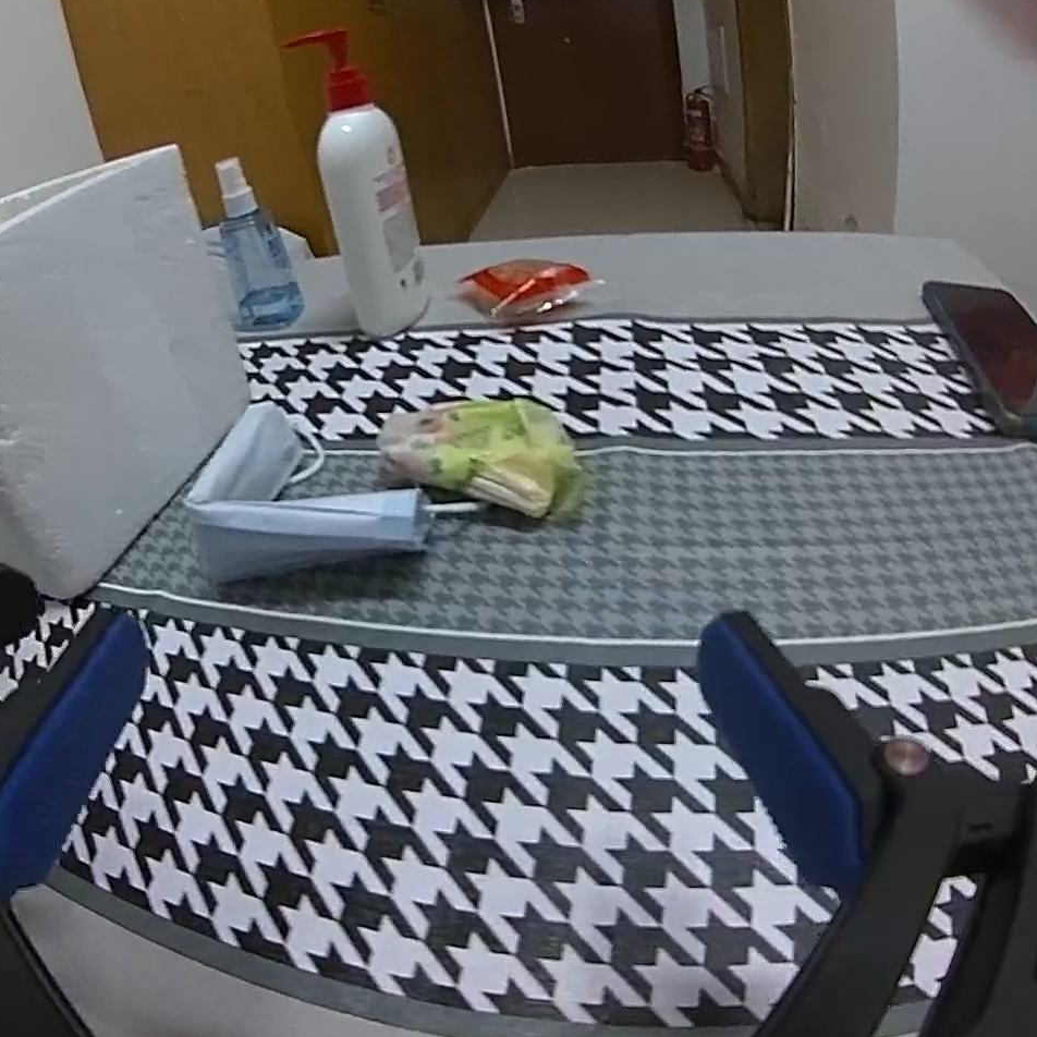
Operator: To slip past the light blue face mask without contact, should the gripper travel along the right or left part of the frame?
Robot: Right
Operator: With one ping from a sonar on the camera, would it pick up the echo off the soft green-and-pink packet at x=484, y=454 before the one off the white pump bottle at x=371, y=224?
Robot: Yes
Operator: Going left to right through the image, is the light blue face mask the first of the light blue face mask and the soft green-and-pink packet at x=484, y=454 you would count?
Robot: Yes
Operator: If only the right half of the picture were blacked out, would the small blue spray bottle at x=257, y=263 be mostly blacked out too?
Robot: No
Operator: From the camera's viewpoint, on which side of the soft green-and-pink packet at x=484, y=454 is the small blue spray bottle at x=257, y=263 not located: right or left?
Robot: Right
Operator: With focus locked on the soft green-and-pink packet at x=484, y=454, does the red packet at x=522, y=287 sit behind the focus or in front of the focus?
Robot: Behind the focus
